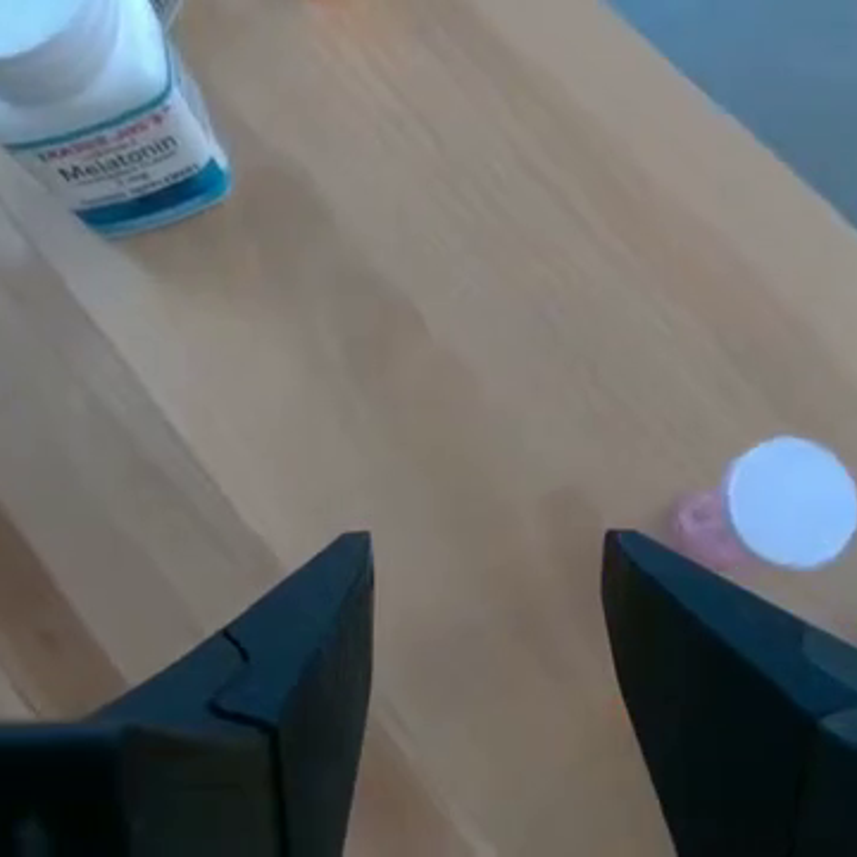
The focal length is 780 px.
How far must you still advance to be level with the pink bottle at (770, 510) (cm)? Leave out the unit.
5
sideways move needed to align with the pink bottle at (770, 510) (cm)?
right: 6
